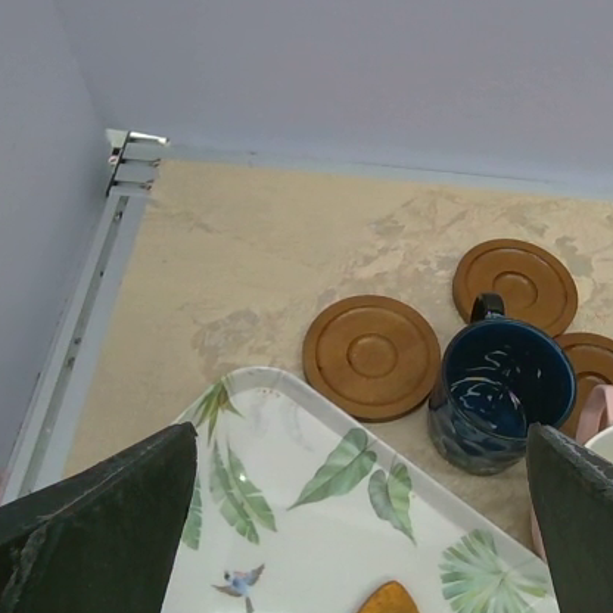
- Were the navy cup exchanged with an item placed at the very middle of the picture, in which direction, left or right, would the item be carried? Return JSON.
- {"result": "right"}
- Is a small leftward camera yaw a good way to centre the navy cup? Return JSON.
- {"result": "no"}
